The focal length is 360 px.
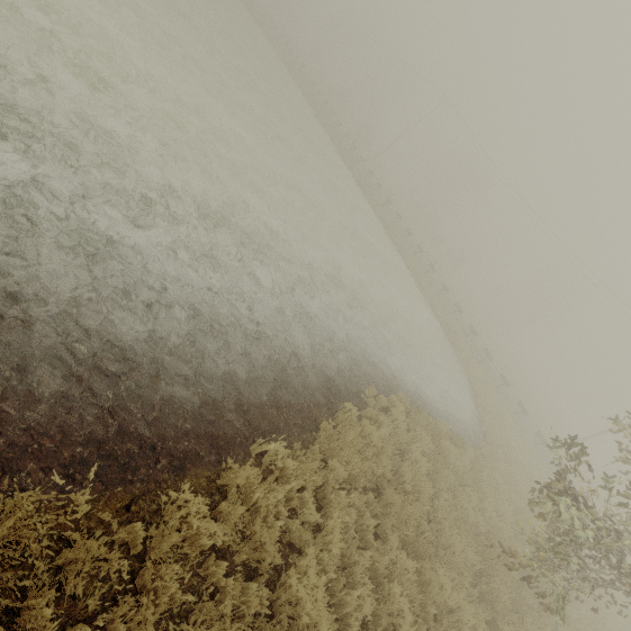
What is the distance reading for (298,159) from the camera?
796 inches

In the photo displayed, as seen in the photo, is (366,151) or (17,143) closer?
(17,143)

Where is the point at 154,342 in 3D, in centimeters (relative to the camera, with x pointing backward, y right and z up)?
(-530, -235, -39)

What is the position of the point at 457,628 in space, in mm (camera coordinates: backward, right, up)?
(-6514, 2514, -5518)

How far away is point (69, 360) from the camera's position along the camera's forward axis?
4216 mm

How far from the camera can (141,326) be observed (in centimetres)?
528

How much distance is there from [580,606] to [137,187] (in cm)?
1812

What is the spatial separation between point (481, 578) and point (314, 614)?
6.13 m

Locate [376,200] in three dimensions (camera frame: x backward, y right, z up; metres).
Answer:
(-30.52, 5.24, 9.87)

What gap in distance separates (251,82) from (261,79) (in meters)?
3.90

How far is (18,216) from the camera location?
4.79 metres

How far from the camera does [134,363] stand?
4845 mm

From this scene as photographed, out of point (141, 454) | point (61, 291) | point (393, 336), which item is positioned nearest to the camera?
point (141, 454)

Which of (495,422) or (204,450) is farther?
(495,422)

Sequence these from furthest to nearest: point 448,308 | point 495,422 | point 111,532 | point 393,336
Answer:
point 448,308, point 495,422, point 393,336, point 111,532

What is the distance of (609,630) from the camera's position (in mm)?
13573

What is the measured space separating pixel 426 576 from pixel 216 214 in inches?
346

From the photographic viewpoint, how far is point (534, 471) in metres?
19.1

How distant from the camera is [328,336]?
987cm

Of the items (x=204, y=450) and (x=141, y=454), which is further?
(x=204, y=450)

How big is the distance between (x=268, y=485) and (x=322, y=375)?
3472 millimetres

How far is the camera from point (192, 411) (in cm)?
512
